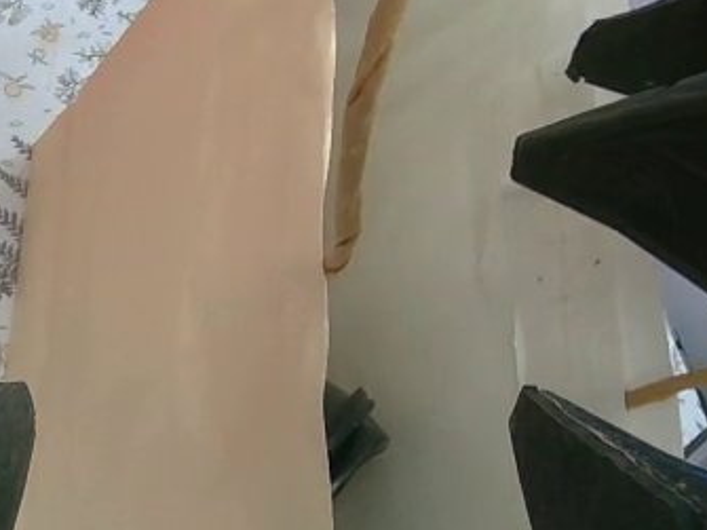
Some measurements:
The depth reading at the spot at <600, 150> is 18.4 centimeters.
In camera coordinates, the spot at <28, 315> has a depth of 36.4 centimeters.
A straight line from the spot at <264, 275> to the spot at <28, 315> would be 21.4 centimeters long.
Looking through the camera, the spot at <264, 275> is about 19.2 centimeters away.
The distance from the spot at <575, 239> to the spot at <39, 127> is 28.9 centimeters.
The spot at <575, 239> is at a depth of 26.8 centimeters.
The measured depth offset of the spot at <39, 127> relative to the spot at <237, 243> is 21.8 centimeters.
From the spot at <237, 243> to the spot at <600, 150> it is 8.7 centimeters.
